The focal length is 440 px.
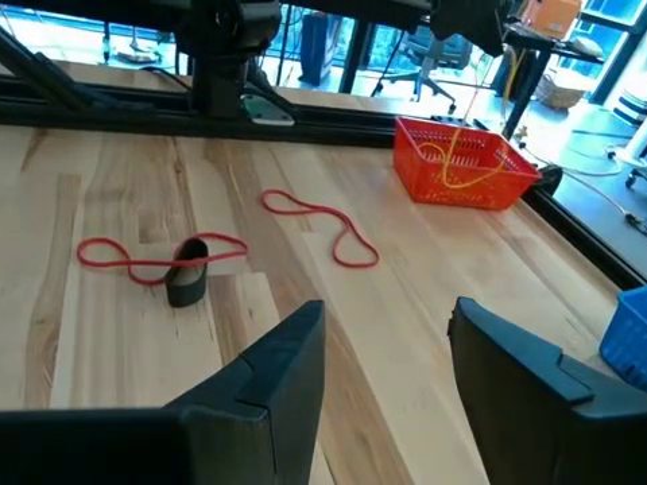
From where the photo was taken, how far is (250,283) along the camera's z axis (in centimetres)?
33.0

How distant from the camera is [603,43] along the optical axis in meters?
4.321

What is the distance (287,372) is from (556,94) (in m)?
4.802

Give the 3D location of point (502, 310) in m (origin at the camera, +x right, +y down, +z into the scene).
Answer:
(0.154, 0.059, 0.367)

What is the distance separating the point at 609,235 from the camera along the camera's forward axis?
7.919 ft

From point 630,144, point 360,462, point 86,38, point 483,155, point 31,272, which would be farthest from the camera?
point 630,144

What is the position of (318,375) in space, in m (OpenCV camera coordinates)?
(-0.001, 0.027, 0.090)

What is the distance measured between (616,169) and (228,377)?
4.115 meters

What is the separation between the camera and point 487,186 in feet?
1.571

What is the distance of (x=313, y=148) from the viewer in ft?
1.750

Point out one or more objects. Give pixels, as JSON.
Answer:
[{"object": "black band", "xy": [189, 274]}]

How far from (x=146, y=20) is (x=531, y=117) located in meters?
4.197

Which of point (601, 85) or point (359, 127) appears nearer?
point (359, 127)

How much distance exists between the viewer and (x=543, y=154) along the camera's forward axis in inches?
127.36

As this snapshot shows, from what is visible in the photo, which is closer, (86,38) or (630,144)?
(86,38)

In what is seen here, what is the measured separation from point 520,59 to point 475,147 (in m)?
3.290

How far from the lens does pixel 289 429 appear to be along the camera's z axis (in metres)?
0.067

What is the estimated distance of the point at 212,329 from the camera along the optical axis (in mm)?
290
